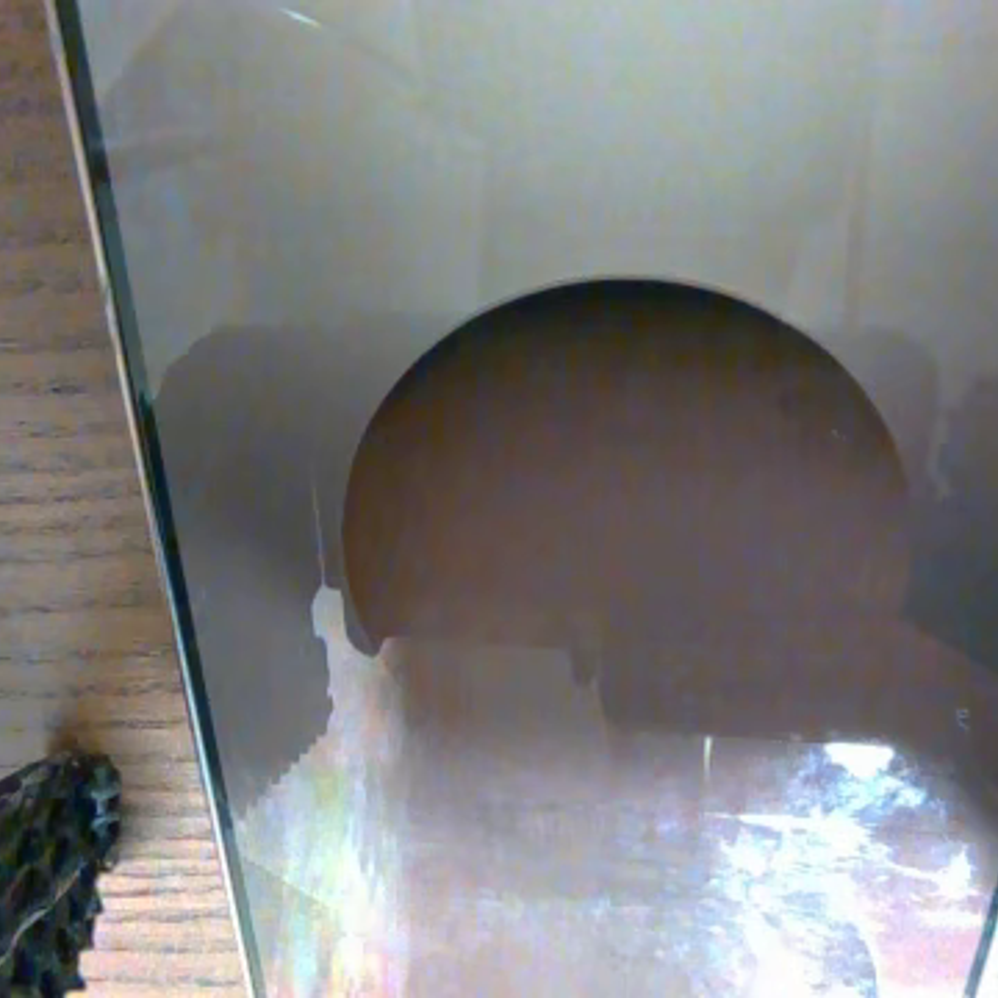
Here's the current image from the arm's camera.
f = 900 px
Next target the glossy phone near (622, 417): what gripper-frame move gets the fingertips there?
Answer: To get to the glossy phone: 0.5 cm to the right, 4.6 cm up and 0.3 cm back.
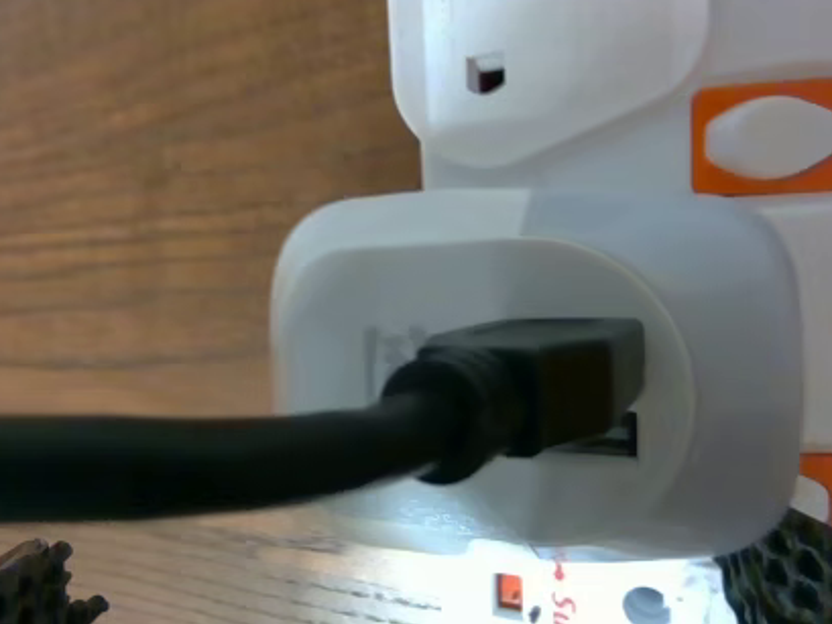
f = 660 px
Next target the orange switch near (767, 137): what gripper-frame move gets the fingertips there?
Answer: To get to the orange switch near (767, 137): 5.7 cm to the right, 5.8 cm up and 2.6 cm forward.
